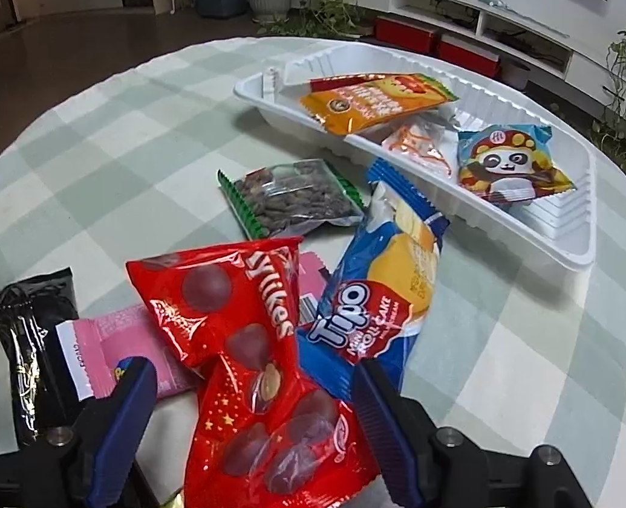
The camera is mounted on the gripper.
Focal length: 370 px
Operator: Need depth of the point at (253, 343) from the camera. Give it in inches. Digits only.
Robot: 4.8
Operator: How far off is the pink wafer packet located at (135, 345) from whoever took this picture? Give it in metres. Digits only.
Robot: 0.138
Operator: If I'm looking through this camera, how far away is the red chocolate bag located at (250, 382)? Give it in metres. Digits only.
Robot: 0.111
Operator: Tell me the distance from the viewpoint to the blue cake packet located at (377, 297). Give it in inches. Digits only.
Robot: 5.6
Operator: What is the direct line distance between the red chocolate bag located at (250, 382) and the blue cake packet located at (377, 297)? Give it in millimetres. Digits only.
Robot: 60
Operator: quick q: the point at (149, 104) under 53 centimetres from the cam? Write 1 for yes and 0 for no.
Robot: 1
